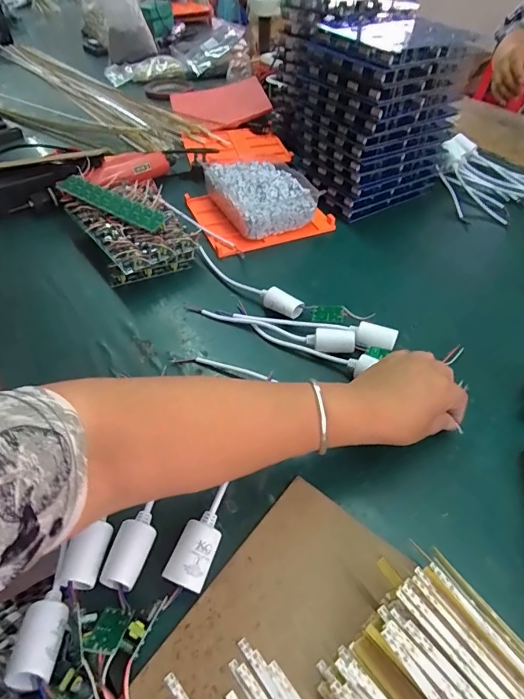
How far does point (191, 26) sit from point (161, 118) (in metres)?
1.014

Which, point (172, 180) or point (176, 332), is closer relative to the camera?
point (176, 332)

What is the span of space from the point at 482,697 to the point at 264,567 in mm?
152

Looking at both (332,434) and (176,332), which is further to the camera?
(176,332)

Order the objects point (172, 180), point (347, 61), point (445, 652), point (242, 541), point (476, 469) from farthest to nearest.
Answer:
1. point (172, 180)
2. point (347, 61)
3. point (476, 469)
4. point (242, 541)
5. point (445, 652)

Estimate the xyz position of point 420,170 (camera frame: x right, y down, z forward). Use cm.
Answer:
(25.6, -28.8, 65.8)

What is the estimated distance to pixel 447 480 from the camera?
0.367m

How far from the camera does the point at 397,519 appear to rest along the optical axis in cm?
34.6

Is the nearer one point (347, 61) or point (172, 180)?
point (347, 61)

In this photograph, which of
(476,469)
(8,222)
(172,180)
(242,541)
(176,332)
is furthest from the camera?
(172,180)

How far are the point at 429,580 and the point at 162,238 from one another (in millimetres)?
459

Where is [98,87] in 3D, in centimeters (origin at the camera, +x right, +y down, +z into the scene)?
(-42.1, -67.5, 105.4)

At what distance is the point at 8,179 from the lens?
63.5 cm

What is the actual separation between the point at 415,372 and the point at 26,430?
0.283 m

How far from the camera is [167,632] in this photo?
0.288 m

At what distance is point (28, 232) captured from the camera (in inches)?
24.79

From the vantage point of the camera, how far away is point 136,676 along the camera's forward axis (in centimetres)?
26.9

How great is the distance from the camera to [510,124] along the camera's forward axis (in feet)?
3.065

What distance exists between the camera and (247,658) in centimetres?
27.4

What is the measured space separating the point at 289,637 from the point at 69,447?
20.2 cm

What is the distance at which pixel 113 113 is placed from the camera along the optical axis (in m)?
0.909

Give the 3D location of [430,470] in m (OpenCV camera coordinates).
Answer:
(0.153, 0.111, 0.373)

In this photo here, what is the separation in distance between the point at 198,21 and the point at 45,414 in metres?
1.900
